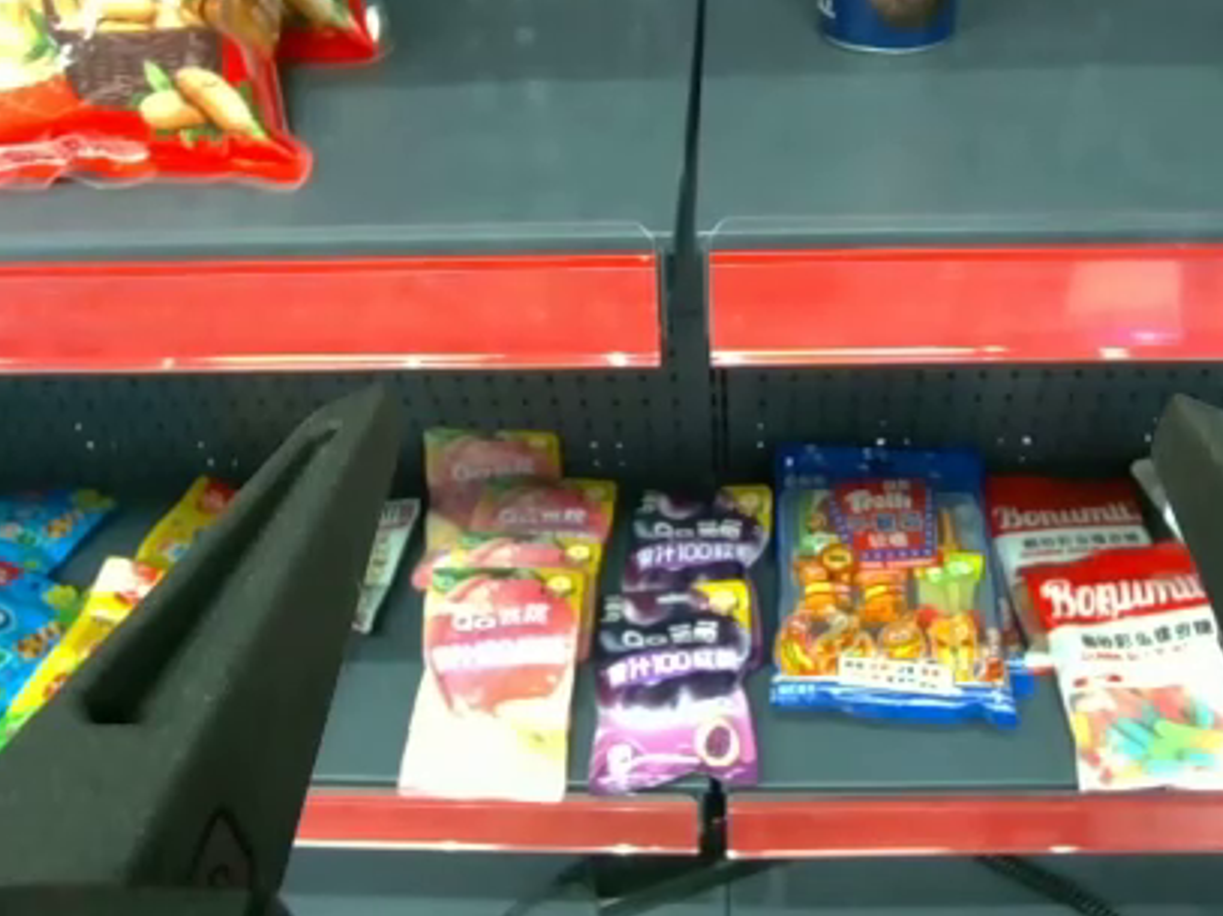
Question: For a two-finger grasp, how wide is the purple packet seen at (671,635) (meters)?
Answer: 0.095 meters

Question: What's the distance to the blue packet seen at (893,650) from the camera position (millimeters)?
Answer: 659 millimeters

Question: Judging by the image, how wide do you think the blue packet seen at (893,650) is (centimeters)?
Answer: 14.7 centimeters

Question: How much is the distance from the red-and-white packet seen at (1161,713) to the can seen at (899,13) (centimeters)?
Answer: 45.8 centimeters

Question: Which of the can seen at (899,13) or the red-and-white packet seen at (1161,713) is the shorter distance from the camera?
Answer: the can

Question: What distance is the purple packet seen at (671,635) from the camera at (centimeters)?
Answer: 69.1 centimeters

